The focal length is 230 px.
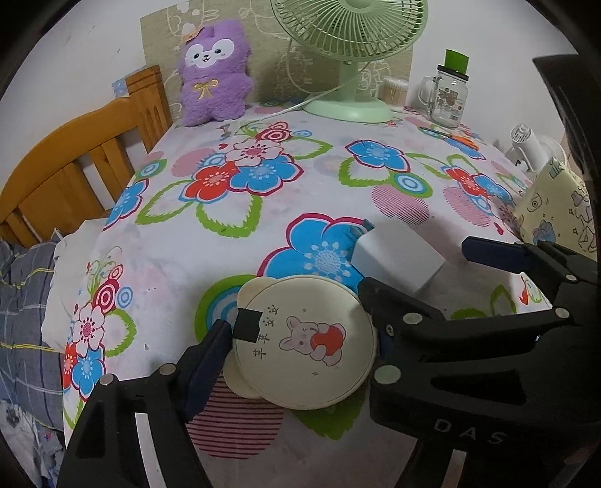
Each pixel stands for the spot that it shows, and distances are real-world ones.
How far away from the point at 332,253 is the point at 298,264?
2.4cm

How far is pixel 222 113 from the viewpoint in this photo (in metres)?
0.317

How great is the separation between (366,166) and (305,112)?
21.4 cm

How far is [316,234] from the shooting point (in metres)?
0.162

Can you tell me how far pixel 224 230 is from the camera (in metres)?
0.165

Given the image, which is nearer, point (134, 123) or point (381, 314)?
point (381, 314)

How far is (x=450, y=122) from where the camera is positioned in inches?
13.76

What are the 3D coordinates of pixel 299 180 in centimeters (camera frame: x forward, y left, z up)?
(20.3, 0.3, 7.5)

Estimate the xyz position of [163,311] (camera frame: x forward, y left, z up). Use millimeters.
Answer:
(124, 88, -31)

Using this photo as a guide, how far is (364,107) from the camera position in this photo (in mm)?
319

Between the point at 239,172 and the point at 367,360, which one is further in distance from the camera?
the point at 239,172

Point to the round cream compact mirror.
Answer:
(312,345)

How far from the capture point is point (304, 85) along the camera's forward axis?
390mm

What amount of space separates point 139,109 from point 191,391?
1.681 feet

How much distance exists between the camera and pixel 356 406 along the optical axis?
96mm

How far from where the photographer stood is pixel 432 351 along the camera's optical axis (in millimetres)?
63

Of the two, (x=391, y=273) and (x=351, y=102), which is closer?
(x=391, y=273)

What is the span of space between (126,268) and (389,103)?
0.530 meters
